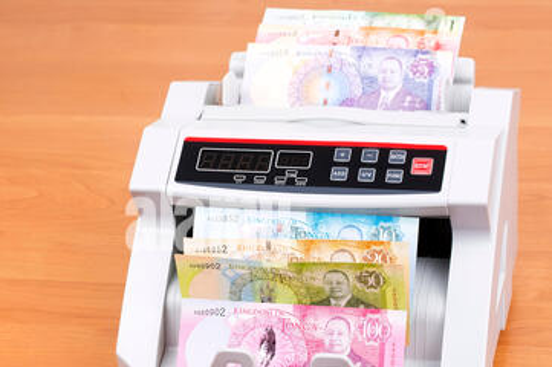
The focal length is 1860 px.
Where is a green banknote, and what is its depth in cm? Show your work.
Position in the image: (294, 282)
Edge pixels: (178, 276), (407, 291)
Size in pixels = sqrt((407 - 178)**2 + (291 - 276)**2) = 229 px
Physical size ~ 14.3 cm
Distance = focal length * physical size / size in pixels = 1860 * 14.3 / 229 = 116.1 cm
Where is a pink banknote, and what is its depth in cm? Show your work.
Position in the image: (291, 347)
Edge pixels: (181, 341), (401, 350)
Size in pixels = sqrt((401 - 181)**2 + (350 - 341)**2) = 220 px
Physical size ~ 13.7 cm
Distance = focal length * physical size / size in pixels = 1860 * 13.7 / 220 = 115.8 cm
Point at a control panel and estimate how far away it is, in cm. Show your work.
Position in the image: (312, 165)
Edge pixels: (181, 162), (444, 168)
Size in pixels = sqrt((444 - 181)**2 + (168 - 162)**2) = 263 px
Physical size ~ 16.6 cm
Distance = focal length * physical size / size in pixels = 1860 * 16.6 / 263 = 117.4 cm
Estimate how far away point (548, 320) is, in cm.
131.0
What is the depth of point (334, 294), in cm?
115.2
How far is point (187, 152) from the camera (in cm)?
120.0
